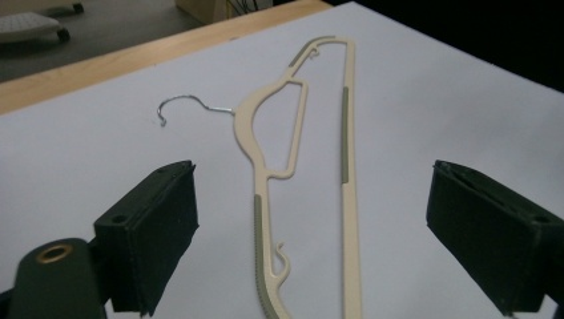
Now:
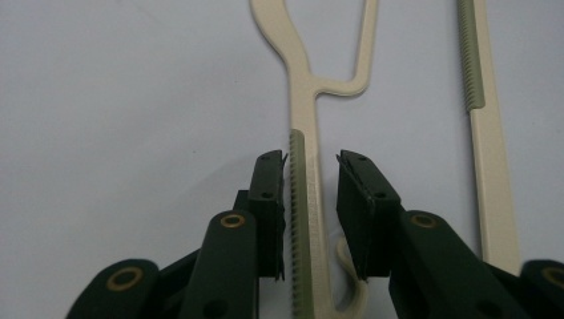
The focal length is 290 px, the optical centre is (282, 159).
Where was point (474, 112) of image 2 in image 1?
[343, 185]
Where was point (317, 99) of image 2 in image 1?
[268, 180]
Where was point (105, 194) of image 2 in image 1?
hidden
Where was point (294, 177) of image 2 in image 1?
[256, 218]
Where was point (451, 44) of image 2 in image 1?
[337, 152]
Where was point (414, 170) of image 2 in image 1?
[315, 213]
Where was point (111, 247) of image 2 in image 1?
hidden
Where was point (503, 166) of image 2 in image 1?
[357, 210]
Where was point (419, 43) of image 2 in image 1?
[321, 151]
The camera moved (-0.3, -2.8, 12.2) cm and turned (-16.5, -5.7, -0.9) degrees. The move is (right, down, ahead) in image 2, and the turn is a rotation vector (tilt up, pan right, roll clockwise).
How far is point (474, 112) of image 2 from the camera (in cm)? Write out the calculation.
Match in image 1: (343, 185)
Lens distortion: small
Corrected for the turn = (343, 185) rotated by (16.5, 5.7, 0.9) degrees = (376, 101)
Parallax in x = 376 − 474 = -98 px
Pixels from centre = 376 − 282 = 94 px
Depth = (focal length × move right − pixels from centre × move ahead) ÷ parallax = (290 × (-0.3) − 94 × 12.2) ÷ (-98) = (-87 − 1146.8) ÷ (-98) = -1233.8 ÷ (-98) = 12.6 cm
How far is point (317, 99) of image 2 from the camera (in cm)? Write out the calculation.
Match in image 1: (268, 180)
Lens distortion: small
Corrected for the turn = (268, 180) rotated by (16.5, 5.7, 0.9) degrees = (297, 95)
Parallax in x = 297 − 317 = -20 px
Pixels from centre = 297 − 282 = 15 px
Depth = (focal length × move right − pixels from centre × move ahead) ÷ parallax = (290 × (-0.3) − 15 × 12.2) ÷ (-20) = (-87 − 183) ÷ (-20) = -270 ÷ (-20) = 13.5 cm
